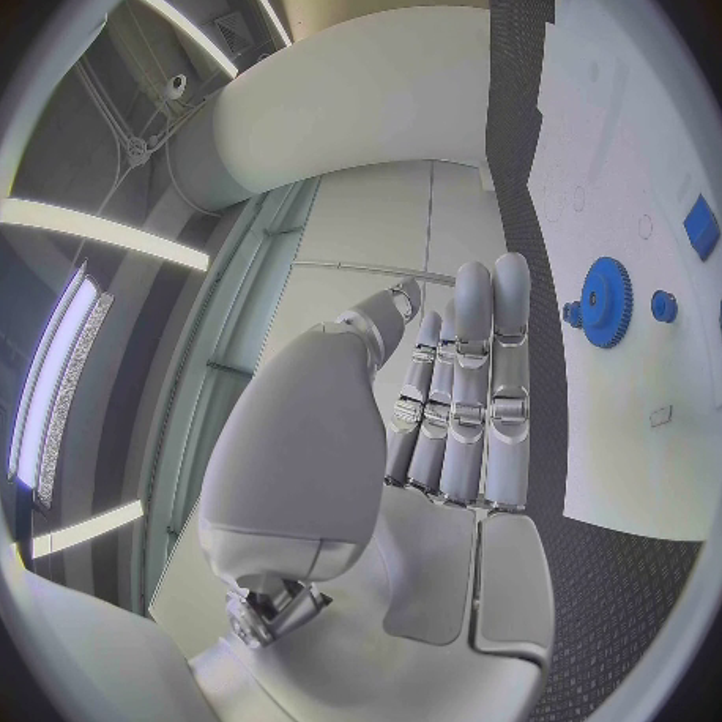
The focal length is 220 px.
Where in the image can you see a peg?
[662,305]

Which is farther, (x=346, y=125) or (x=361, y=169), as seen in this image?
(x=361, y=169)

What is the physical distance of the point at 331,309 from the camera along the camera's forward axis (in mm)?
1242

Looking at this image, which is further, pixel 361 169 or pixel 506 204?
pixel 361 169

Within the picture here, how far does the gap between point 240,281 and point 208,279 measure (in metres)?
0.369

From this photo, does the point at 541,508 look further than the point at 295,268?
No

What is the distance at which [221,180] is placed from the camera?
1.279 m

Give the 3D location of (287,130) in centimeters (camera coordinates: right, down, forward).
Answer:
(-47.0, -117.6, 101.9)

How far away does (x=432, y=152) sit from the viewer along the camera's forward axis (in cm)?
113.5

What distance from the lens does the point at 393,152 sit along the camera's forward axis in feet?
3.889

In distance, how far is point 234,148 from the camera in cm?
106.5

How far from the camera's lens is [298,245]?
147.4 centimetres

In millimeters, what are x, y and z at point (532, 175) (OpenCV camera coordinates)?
(250, -219, 210)

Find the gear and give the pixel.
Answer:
(607, 301)

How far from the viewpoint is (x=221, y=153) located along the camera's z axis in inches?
42.01

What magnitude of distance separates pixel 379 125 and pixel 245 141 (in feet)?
2.928

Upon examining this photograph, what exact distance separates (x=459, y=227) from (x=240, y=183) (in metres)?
1.687

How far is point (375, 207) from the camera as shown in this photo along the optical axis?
1395 millimetres

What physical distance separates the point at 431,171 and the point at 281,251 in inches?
53.20
